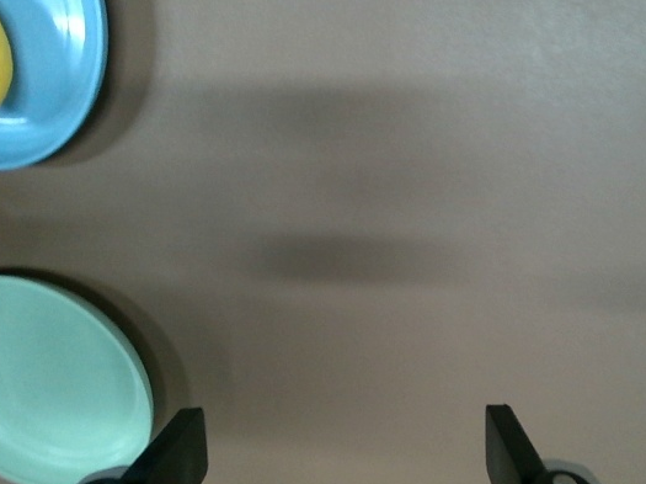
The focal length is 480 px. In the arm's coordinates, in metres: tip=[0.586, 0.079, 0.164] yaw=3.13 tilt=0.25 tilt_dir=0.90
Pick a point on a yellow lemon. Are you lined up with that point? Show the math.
Yellow lemon: pixel (1, 81)
Spot straight below the gripper: (396, 252)
Offset right in the image ≈ -0.242 m
Offset up in the image ≈ 0.113 m
Image right, in the arm's axes = (cos(yaw), sin(yaw)) = (cos(3.13), sin(3.13)) = (-1.000, 0.012)
Image up, in the arm's axes = (-sin(yaw), cos(yaw)) = (-0.012, -1.000)
Move = offset right × image right + offset up × image up = -0.242 × (-1.000, 0.012) + 0.113 × (-0.012, -1.000) = (0.241, -0.116) m
Target = tip + move = (0.586, 0.079) + (0.241, -0.116) = (0.827, -0.037) m
Distance to move = √(0.241² + (-0.116)²) = 0.267 m
Lined up (within 0.02 m)? 0.267 ≥ 0.02, so no
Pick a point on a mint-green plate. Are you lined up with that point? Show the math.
Mint-green plate: pixel (68, 405)
Spot straight below the gripper: (396, 252)
Offset right in the image ≈ -0.277 m
Offset up in the image ≈ -0.145 m
Image right, in the arm's axes = (cos(yaw), sin(yaw)) = (cos(3.13), sin(3.13)) = (-1.000, 0.012)
Image up, in the arm's axes = (-sin(yaw), cos(yaw)) = (-0.012, -1.000)
Move = offset right × image right + offset up × image up = -0.277 × (-1.000, 0.012) + (-0.145) × (-0.012, -1.000) = (0.279, 0.142) m
Target = tip + move = (0.586, 0.079) + (0.279, 0.142) = (0.865, 0.221) m
Distance to move = √(0.279² + 0.142²) = 0.313 m
Lined up (within 0.02 m)? 0.313 ≥ 0.02, so no
